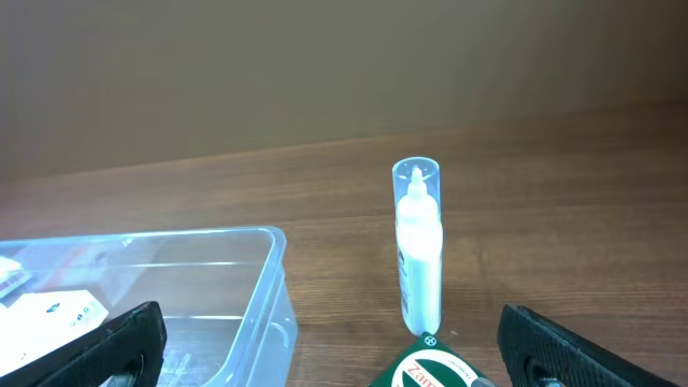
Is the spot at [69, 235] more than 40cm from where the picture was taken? yep
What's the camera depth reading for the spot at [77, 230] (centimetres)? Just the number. 50.8
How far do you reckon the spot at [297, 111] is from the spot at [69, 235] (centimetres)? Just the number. 38.7
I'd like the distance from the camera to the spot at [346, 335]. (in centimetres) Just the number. 28.6
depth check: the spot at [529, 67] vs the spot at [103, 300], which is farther spot at [529, 67]
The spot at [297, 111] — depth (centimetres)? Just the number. 59.2
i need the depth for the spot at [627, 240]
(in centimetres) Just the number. 32.0
